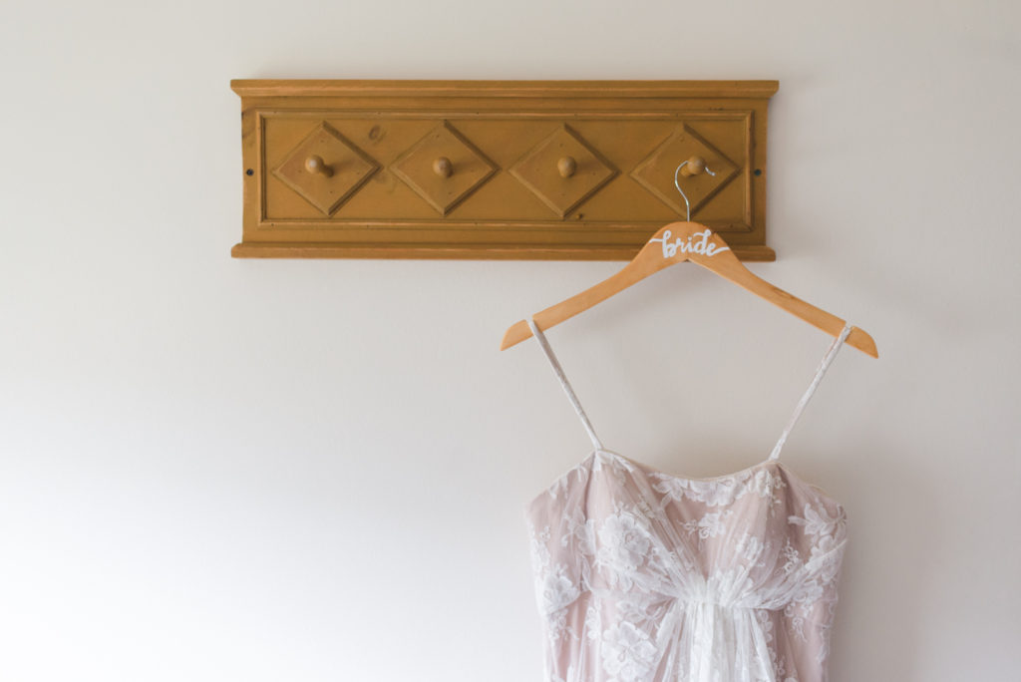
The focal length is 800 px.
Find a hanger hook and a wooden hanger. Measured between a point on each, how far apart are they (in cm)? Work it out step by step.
Hanger hook: at (682, 190), depth ≈ 99.7 cm
Wooden hanger: at (703, 255), depth ≈ 92.0 cm
Offset across the image ≈ 8.9 cm
Depth offset = 99.7 - 92.0 = 7.7 cm
Total distance = √(offset across the image² + depth offset²) = √(8.9² + 7.7²) = 11.8 cm
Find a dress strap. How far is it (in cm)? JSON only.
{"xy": [811, 388], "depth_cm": 94.2}
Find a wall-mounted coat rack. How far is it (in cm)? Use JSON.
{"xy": [497, 166], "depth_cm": 100.5}
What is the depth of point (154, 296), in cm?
102.6
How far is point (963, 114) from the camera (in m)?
1.020
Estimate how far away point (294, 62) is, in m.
1.023
